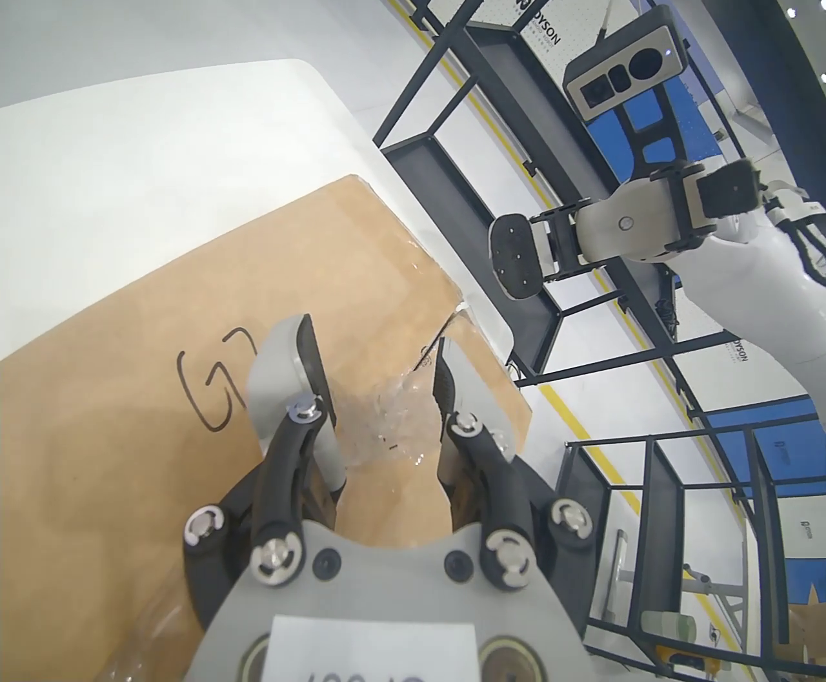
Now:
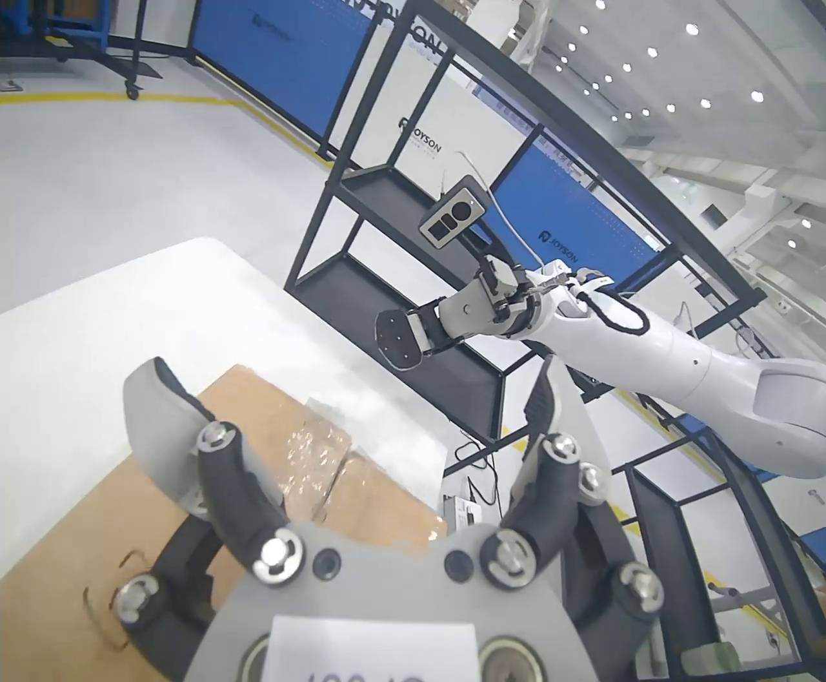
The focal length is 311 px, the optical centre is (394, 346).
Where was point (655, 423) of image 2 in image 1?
[682, 410]
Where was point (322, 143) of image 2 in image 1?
[419, 7]
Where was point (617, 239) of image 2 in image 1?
hidden
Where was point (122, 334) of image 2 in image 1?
[211, 143]
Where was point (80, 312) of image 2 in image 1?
[169, 107]
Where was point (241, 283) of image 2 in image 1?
[333, 124]
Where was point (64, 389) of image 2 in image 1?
[149, 183]
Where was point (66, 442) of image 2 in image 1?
[148, 238]
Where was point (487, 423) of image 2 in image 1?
[533, 357]
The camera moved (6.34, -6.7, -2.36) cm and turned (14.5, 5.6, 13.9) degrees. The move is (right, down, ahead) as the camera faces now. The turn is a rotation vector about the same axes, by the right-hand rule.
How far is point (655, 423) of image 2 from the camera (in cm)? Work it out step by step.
Same point in image 1: (682, 410)
Lens distortion: too large to triangulate
Depth ~ 293.1 cm
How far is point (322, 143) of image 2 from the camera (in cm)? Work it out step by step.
Same point in image 1: (419, 7)
Lens distortion: too large to triangulate
Depth ~ 268.9 cm
